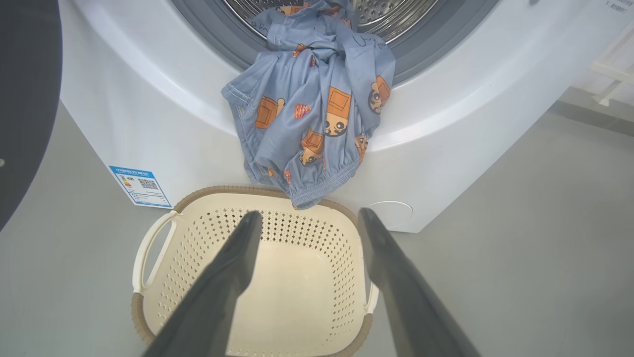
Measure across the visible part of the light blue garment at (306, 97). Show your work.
Real span ≈ 16.1 cm
Edges: (244, 72), (377, 126)
Apparent span = √((377 - 244)² + (126 - 72)²) = 144 px
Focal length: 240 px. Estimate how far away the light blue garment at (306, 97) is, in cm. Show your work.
Distance from the camera = focal length × real span / apparent span = 240 × 16.1 / 144 = 26.8 cm
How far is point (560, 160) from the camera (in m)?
0.85
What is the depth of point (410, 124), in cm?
31.2
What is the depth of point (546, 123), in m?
1.02
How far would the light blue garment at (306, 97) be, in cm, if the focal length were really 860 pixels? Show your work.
Distance from the camera = focal length × real span / apparent span = 860 × 16.1 / 144 = 96.2 cm
